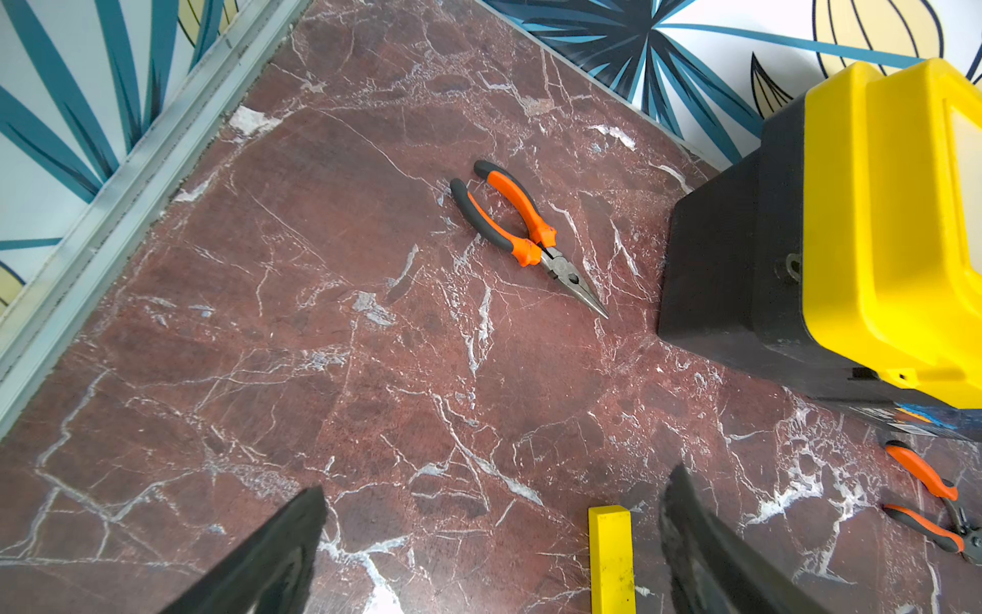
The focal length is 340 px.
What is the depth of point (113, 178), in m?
0.257
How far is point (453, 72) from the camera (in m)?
0.308
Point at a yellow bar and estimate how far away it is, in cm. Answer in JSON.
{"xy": [611, 551], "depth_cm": 25.8}
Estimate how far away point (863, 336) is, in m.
0.175
